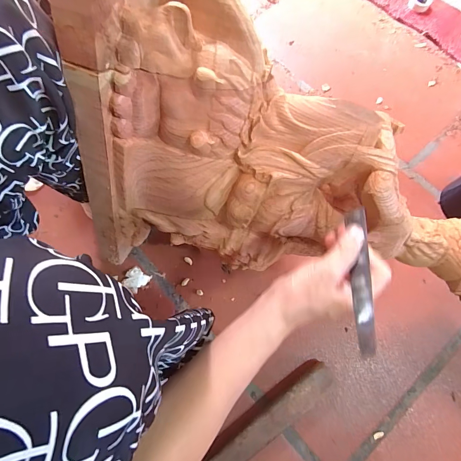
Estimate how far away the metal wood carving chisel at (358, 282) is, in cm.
28.6
